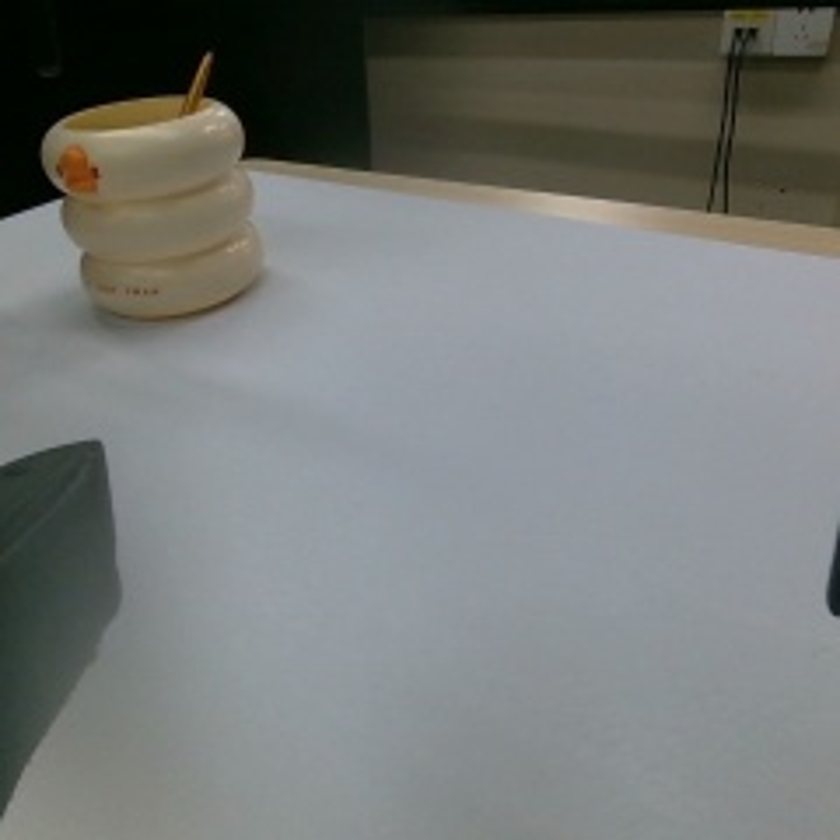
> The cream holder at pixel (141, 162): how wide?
My estimate is 9.6 cm.
